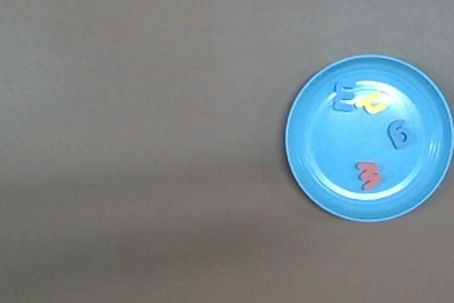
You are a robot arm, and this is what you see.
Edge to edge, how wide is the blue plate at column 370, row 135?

7.7 inches

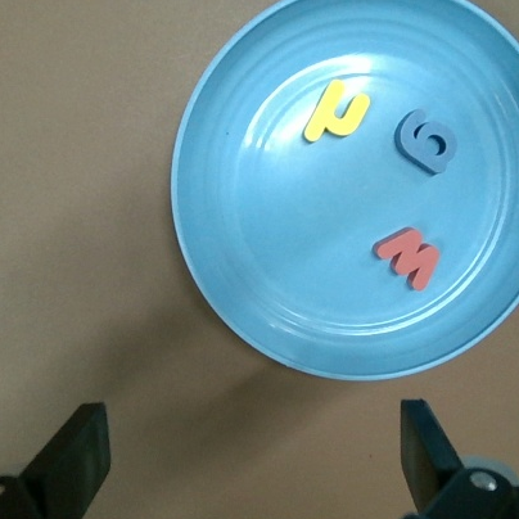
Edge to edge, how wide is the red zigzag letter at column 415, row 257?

0.8 inches

